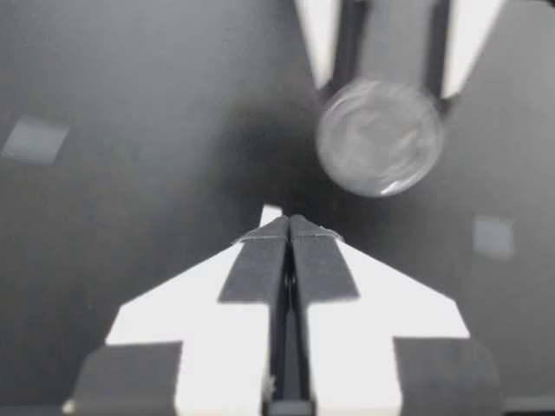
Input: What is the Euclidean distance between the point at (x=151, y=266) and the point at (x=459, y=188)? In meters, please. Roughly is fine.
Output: Somewhere around 0.15 meters.
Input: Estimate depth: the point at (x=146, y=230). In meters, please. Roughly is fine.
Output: Roughly 0.23 meters.
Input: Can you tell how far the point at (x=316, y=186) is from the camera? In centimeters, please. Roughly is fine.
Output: That's 26 centimeters.
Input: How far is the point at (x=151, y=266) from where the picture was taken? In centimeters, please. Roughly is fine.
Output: Roughly 22 centimeters from the viewpoint.
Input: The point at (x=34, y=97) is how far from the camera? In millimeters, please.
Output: Depth: 257 millimeters.
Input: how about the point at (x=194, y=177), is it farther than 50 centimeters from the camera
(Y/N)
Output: N
